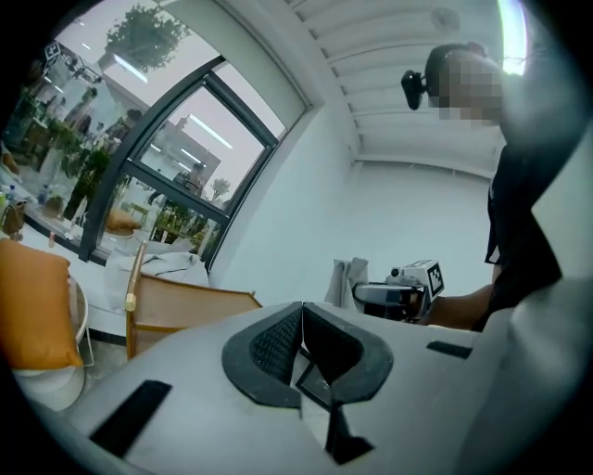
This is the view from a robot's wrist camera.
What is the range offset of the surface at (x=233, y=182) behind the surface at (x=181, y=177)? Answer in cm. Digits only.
30.0
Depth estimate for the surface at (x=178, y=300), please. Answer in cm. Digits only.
44.0
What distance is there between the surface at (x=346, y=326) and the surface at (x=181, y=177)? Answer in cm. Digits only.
118.5
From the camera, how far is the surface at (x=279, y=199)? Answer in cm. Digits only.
107.3
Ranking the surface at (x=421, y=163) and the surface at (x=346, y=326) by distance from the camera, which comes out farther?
surface at (x=421, y=163)
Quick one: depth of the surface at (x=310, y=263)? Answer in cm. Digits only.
155.4
